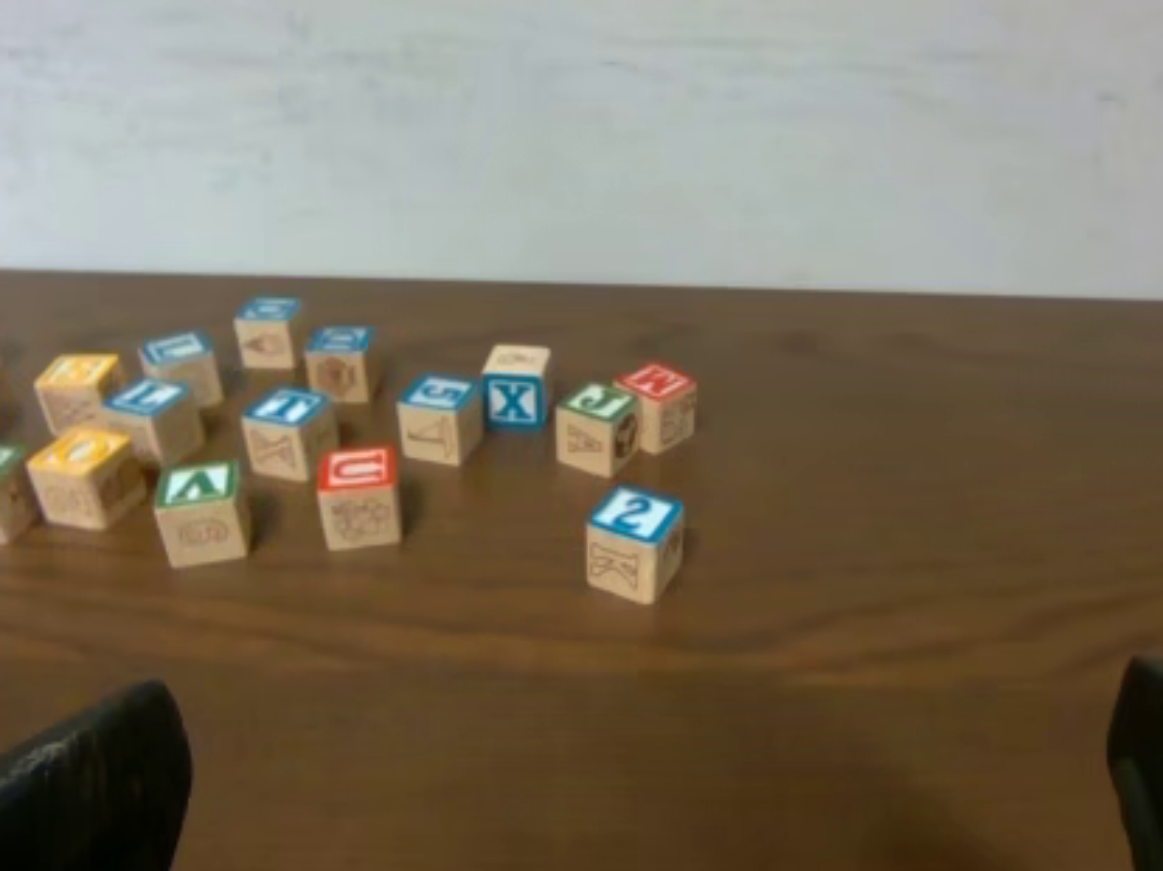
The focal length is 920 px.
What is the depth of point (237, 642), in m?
0.332
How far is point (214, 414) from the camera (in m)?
0.466
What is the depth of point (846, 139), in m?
0.571
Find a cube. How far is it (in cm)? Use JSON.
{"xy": [641, 521], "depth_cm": 34.7}
